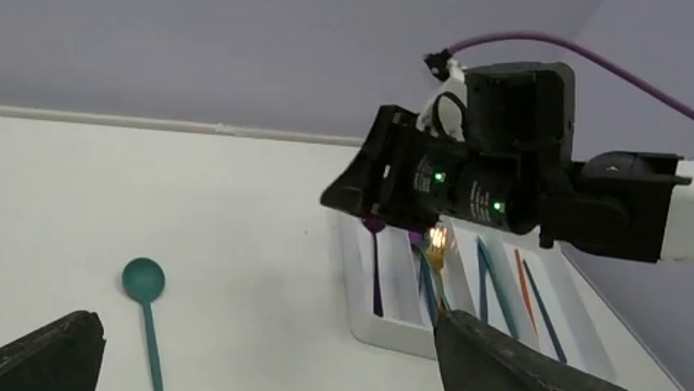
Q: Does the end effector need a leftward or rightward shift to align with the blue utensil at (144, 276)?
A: left
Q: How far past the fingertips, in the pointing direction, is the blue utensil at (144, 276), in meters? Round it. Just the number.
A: 0.26
